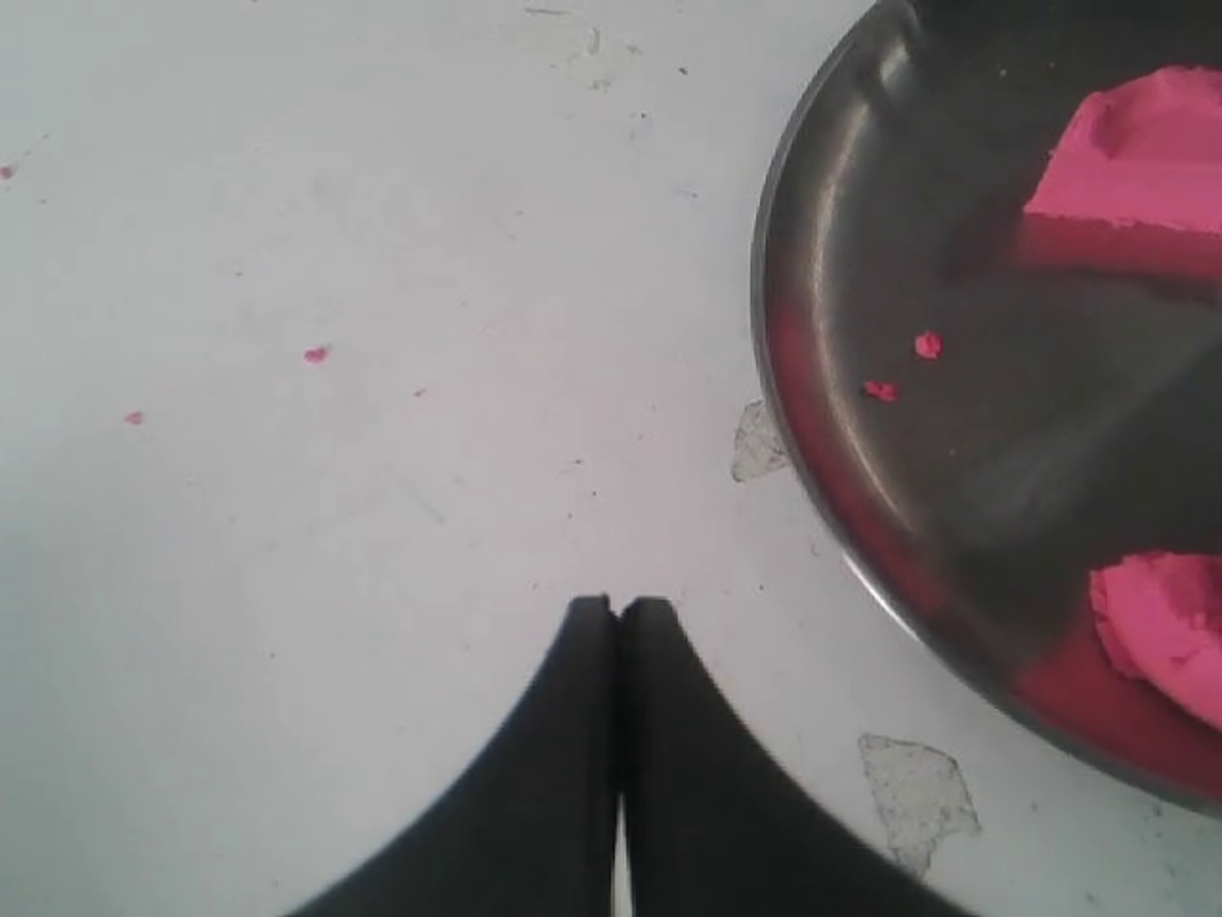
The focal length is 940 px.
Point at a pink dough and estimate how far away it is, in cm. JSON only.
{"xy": [1127, 199], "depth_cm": 25.1}
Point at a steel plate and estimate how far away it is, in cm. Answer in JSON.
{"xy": [1041, 453], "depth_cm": 23.5}
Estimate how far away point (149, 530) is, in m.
0.283
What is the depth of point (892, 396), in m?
0.248
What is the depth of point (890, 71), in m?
0.276
